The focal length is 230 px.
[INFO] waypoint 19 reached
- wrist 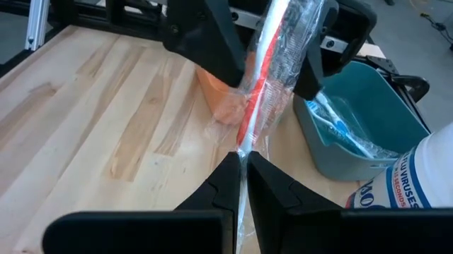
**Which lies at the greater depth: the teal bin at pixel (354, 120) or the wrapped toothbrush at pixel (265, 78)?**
It would be the teal bin.

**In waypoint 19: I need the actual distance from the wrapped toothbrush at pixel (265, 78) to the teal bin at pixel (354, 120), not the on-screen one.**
I get 38.1cm.

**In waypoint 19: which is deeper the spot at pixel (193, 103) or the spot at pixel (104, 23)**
Farther: the spot at pixel (104, 23)

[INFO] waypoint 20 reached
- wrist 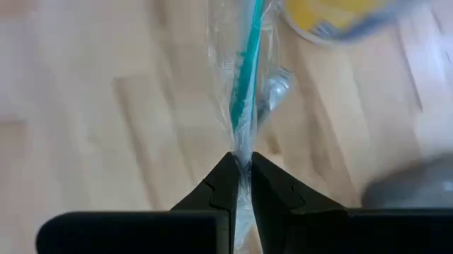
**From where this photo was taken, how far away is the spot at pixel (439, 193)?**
Looks like 22.2cm.

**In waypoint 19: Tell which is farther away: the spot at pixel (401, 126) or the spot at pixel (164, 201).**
Farther: the spot at pixel (401, 126)

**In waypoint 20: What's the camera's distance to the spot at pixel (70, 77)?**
Roughly 20.9cm from the viewpoint.

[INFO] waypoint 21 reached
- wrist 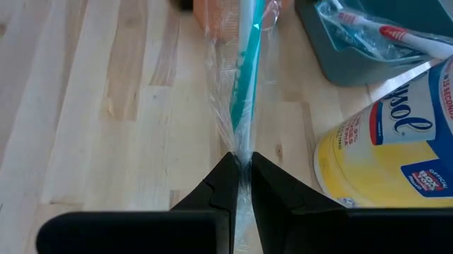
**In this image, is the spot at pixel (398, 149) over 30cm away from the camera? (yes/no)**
no

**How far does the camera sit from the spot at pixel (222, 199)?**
Depth: 6.4cm.

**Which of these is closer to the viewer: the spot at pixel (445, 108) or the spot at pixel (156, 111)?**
The closer one is the spot at pixel (445, 108).

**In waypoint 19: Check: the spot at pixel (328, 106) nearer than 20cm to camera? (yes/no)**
no

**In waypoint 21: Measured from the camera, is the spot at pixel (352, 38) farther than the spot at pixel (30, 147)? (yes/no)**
yes

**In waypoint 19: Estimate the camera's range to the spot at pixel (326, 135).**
Its depth is about 37.4cm.

